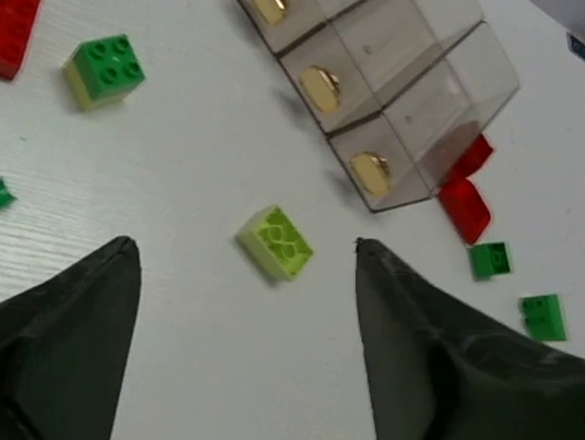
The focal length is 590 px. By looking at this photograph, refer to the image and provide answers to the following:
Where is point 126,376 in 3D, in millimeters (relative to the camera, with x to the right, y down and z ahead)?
(-100, 94, 357)

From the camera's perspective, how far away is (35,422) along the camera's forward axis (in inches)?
3.27

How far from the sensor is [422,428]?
0.084 metres

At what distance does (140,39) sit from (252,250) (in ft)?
0.556

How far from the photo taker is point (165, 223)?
393 mm

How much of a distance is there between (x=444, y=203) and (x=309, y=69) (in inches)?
8.17

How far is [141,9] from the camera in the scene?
41.3 cm

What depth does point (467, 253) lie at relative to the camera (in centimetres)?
58.7

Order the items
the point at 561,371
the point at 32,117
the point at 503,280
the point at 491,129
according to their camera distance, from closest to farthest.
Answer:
the point at 561,371 < the point at 32,117 < the point at 503,280 < the point at 491,129

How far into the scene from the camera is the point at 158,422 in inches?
14.32

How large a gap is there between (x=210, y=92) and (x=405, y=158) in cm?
15.8

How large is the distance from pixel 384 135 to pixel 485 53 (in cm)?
22.3

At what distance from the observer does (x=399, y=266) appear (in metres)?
0.122

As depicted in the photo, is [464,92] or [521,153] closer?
[464,92]

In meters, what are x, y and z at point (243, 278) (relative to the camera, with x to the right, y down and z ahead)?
(-0.035, 0.041, 0.423)

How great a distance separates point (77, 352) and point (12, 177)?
0.273 m

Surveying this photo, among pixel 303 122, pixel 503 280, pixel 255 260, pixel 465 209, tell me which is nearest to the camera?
pixel 255 260

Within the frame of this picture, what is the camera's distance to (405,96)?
57.8 cm

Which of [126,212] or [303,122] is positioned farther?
[303,122]

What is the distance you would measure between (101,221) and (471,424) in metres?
0.331

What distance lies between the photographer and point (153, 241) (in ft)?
1.263

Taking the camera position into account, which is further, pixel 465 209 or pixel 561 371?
pixel 465 209

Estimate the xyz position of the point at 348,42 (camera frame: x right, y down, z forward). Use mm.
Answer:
(52, -165, 542)
